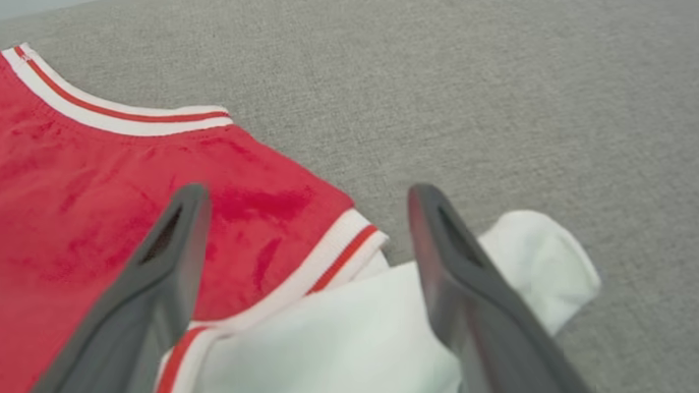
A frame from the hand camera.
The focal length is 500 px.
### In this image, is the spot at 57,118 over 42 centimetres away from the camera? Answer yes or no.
No.

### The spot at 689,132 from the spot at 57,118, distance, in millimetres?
roughly 282 millimetres

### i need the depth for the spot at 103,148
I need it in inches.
8.1 inches from the camera.

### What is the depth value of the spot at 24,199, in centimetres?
Its depth is about 18.8 centimetres.

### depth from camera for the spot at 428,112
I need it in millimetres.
Looks like 225 millimetres.

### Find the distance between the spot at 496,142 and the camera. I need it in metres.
Looks like 0.213 metres.

